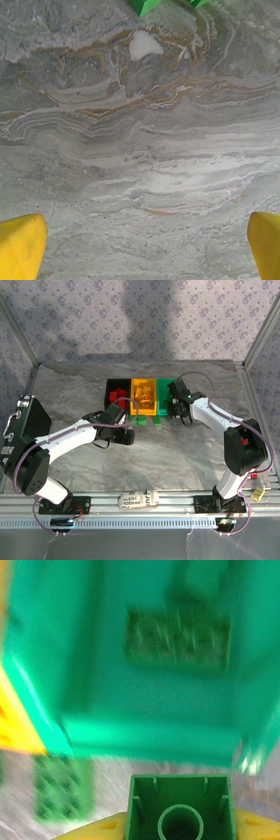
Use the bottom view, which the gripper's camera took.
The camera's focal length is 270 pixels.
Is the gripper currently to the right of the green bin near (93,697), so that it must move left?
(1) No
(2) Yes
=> 2
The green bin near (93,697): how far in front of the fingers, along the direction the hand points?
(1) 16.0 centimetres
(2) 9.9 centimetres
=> 2
